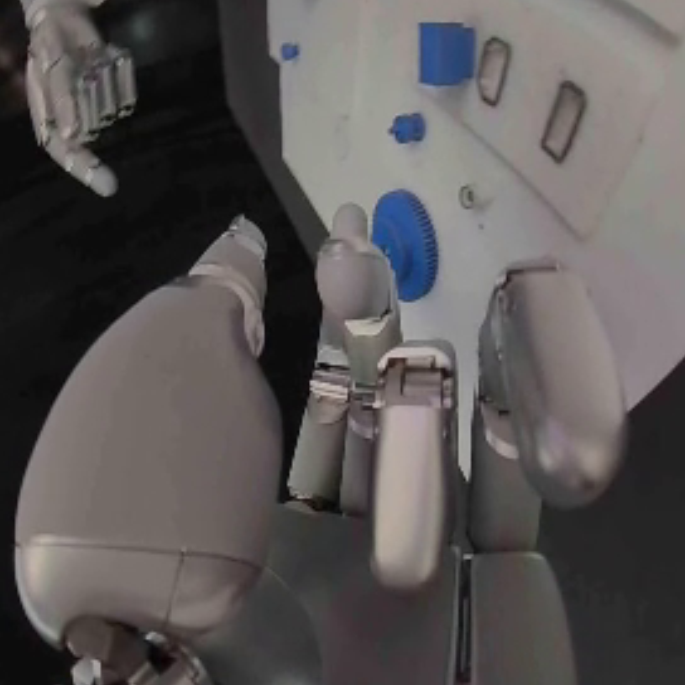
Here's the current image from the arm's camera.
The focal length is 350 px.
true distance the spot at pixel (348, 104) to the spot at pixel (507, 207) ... 143mm
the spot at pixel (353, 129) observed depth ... 241mm
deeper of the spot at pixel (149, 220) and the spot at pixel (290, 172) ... The spot at pixel (149, 220)
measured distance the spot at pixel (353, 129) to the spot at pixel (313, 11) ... 83mm
